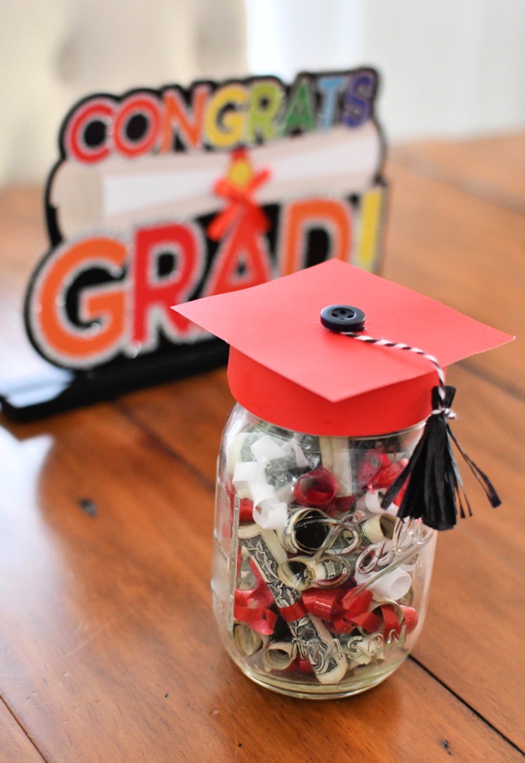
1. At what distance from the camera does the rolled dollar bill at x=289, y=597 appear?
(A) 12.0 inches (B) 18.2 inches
(B)
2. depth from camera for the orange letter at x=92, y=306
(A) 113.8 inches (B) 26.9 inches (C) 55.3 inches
(B)
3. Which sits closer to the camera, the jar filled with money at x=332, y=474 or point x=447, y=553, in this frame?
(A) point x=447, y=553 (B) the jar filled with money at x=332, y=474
(B)
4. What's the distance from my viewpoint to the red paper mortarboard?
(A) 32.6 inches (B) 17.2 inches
(B)
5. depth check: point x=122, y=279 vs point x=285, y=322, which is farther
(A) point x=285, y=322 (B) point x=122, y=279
(B)
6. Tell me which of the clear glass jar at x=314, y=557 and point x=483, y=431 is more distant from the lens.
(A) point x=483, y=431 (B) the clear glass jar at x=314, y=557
(A)
